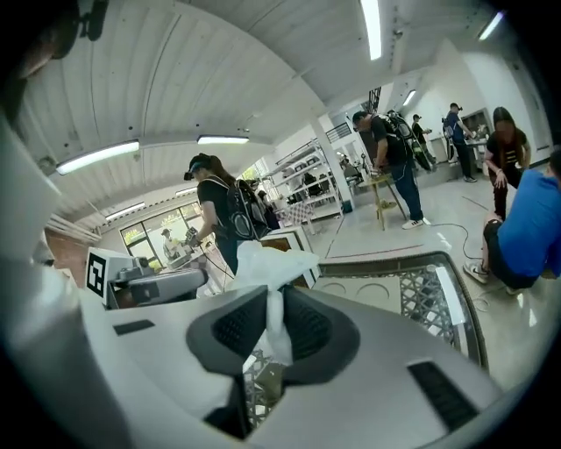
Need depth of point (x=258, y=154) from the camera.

Approx. 4.30m.

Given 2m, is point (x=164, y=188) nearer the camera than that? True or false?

False.

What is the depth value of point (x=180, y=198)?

Approx. 4.51m.

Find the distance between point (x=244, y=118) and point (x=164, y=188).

Approx. 2.91m.

